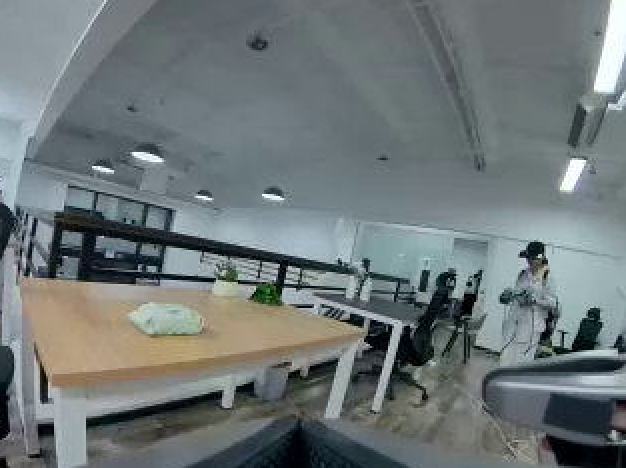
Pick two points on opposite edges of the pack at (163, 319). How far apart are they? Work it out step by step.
Actual size ≈ 19.2 cm
Edge pixels: (129, 319), (203, 319)
Apparent size = 203 - 129 = 74 px
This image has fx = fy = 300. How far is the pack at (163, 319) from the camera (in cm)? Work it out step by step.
Distance = focal length * actual size / apparent size = 300 * 19.2 / 74 = 77.8 cm
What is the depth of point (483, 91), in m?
3.072
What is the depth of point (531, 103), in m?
2.961
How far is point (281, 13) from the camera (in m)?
2.645
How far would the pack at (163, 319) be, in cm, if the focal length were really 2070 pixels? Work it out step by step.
Distance = focal length * actual size / apparent size = 2070 * 19.2 / 74 = 537.1 cm
